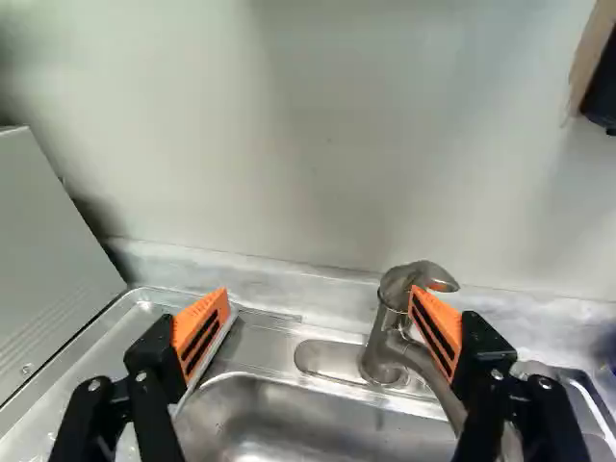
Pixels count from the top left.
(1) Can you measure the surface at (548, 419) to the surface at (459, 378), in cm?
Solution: about 3.6cm
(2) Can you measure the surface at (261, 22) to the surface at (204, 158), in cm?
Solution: about 17.8cm
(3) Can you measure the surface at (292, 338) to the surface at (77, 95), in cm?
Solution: about 48.2cm
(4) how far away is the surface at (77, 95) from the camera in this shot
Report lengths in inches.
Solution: about 12.1in
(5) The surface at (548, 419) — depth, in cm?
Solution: about 8.5cm
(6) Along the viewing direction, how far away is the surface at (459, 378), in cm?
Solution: about 11.6cm
